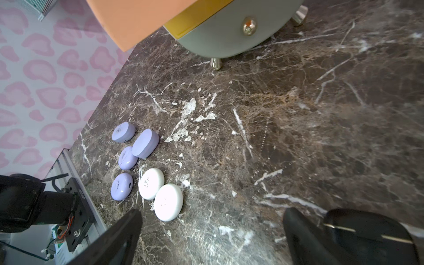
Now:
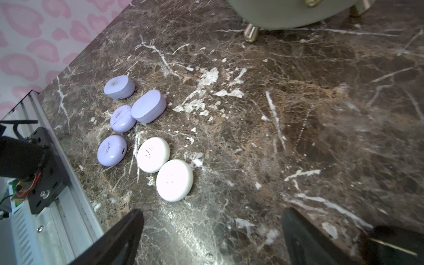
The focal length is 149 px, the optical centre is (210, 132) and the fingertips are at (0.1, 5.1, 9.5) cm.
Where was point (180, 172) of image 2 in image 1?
[171, 194]
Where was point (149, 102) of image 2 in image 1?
[144, 139]
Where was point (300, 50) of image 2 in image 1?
[257, 66]
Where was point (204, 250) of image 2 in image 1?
[197, 260]
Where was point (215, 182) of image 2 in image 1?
[201, 197]
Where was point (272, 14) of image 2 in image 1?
[223, 48]
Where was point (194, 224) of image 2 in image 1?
[187, 238]
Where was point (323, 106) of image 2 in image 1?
[279, 112]
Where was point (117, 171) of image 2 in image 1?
[127, 203]
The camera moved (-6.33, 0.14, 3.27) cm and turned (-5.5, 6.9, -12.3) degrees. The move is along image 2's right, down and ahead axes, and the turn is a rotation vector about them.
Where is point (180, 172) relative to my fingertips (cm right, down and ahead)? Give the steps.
In image 1: (171, 194)
Lens distortion: small
Corrected for the turn = (171, 194) rotated by (5.5, -6.9, 12.3) degrees = (142, 169)
Disparity in x = 142 - 180 = -38 px
Pixels from centre = 142 - 210 = -68 px
Depth = (focal length * move right - pixels from centre * move ahead) / disparity = (149 * (-6.33) - (-68) * 3.27) / (-38) = (-943.17 - (-222.36)) / (-38) = -720.81 / (-38) = 19.0 cm
Right of the camera ~ -3.8 cm
Down from the camera ~ 4.8 cm
Offset = (right, down, depth) - fingertips = (-3.8, 4.8, 19.0) - (0.1, 5.1, 9.5) = (-3.9, -0.3, 9.5) cm
Would the fingertips close on that exact spot? no
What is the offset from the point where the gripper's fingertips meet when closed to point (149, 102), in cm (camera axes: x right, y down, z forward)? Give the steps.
In image 1: (144, 139)
Lens distortion: small
Corrected for the turn = (144, 139) rotated by (5.5, -6.9, 12.3) degrees = (123, 108)
Disparity in x = 123 - 149 = -26 px
Pixels from centre = 123 - 210 = -87 px
Depth = (focal length * move right - pixels from centre * move ahead) / disparity = (149 * (-6.33) - (-87) * 3.27) / (-26) = (-943.17 - (-284.49)) / (-26) = -658.68 / (-26) = 25.3 cm
Right of the camera ~ -10.3 cm
Down from the camera ~ -4.9 cm
Offset = (right, down, depth) - fingertips = (-10.3, -4.9, 25.3) - (0.1, 5.1, 9.5) = (-10.4, -10.0, 15.8) cm
Would the fingertips close on that exact spot? no
